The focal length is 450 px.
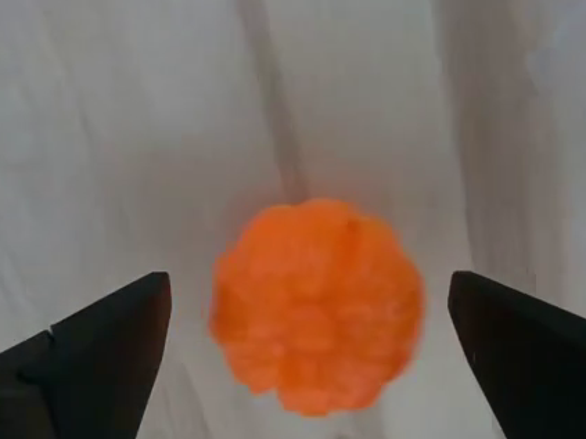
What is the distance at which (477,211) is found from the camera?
127 mm

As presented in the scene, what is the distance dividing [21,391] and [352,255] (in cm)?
6.3

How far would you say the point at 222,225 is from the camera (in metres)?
0.12

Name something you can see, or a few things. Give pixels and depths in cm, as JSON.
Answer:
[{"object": "orange ball", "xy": [317, 308], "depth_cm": 9.3}]

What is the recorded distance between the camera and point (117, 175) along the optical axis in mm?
119

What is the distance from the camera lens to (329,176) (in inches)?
4.79

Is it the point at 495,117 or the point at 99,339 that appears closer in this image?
the point at 99,339

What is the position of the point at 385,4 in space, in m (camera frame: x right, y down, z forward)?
(0.023, -0.053, 0.110)

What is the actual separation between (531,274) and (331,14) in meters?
0.09

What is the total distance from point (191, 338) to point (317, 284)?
5.8 centimetres

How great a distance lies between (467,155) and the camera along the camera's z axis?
0.12 meters

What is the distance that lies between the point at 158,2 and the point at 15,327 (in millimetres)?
102

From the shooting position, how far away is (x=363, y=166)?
0.398 ft

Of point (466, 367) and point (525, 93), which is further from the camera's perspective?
point (466, 367)

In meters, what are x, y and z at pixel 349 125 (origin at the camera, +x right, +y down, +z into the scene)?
(0.015, -0.025, 0.118)

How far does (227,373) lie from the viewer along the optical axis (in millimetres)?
138

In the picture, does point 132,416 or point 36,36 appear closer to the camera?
point 132,416

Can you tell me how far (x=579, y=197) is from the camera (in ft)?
0.42
